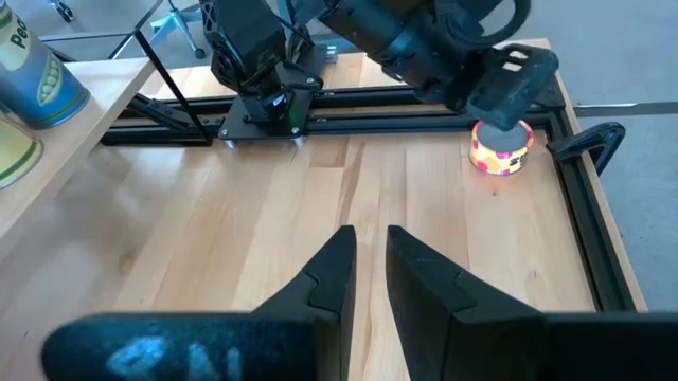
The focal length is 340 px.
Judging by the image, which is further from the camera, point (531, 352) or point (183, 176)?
point (183, 176)

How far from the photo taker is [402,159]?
16.81 inches

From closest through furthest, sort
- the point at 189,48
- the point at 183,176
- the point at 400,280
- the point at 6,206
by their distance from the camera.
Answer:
the point at 400,280 → the point at 6,206 → the point at 183,176 → the point at 189,48

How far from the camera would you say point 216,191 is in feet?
1.494

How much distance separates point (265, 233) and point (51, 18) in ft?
13.854

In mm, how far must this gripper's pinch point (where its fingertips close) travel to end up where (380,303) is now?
234

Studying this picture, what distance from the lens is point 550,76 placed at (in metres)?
0.222

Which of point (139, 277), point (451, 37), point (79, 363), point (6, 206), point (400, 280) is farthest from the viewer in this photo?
point (139, 277)

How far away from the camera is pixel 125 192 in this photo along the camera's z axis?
1.602 ft

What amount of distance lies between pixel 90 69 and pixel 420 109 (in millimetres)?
418

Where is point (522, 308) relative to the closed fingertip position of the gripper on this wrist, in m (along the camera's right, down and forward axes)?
(0.022, 0.003, -0.048)

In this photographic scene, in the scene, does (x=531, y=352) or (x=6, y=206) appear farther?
(x=6, y=206)

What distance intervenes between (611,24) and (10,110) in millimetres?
2508

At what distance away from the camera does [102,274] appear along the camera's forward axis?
0.408 meters

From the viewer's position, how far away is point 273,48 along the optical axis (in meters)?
0.410

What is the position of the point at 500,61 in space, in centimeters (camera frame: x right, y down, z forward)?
(10.8, -8.5, 23.0)

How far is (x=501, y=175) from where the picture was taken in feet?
1.260

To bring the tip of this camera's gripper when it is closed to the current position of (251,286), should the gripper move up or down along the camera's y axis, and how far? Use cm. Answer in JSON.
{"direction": "down", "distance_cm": 8.6}

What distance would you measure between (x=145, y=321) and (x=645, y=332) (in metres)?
0.050

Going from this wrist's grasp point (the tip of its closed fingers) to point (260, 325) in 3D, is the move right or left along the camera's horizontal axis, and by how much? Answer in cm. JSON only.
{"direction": "left", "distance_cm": 1.8}

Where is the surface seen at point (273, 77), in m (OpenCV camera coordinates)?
(-0.087, -0.143, 0.448)

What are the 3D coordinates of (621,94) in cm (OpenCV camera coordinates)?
(127.4, -41.8, 153.7)

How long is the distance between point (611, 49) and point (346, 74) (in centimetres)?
189.2

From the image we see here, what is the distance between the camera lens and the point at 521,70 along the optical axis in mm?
221

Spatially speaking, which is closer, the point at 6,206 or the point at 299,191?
the point at 6,206

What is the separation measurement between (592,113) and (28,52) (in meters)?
1.845

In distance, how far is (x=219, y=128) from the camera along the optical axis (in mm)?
506
